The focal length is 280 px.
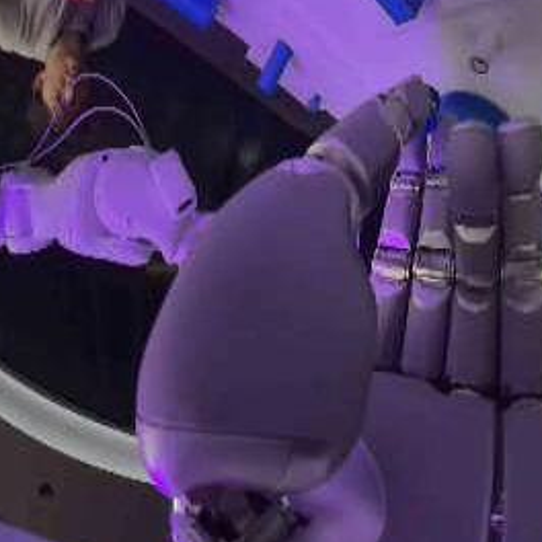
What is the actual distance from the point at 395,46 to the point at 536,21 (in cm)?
8.4

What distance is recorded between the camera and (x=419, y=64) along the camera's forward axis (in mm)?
120

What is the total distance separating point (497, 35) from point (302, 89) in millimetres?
244

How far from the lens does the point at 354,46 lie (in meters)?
0.149

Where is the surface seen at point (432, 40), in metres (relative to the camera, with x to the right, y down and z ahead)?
(0.072, -0.086, 0.097)

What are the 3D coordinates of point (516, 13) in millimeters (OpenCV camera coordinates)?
(80, -69, 52)

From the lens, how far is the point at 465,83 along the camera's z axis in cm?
10.7

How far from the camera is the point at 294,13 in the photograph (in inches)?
6.24

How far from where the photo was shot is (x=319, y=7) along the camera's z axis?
0.439 ft

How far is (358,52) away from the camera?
152 millimetres

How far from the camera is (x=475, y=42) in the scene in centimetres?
7.8

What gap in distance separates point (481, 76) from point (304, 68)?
173mm

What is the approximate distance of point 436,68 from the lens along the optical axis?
0.114 metres

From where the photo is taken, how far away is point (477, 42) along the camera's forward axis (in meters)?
0.077

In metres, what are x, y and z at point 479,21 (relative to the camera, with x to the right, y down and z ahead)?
(0.076, -0.075, 0.067)
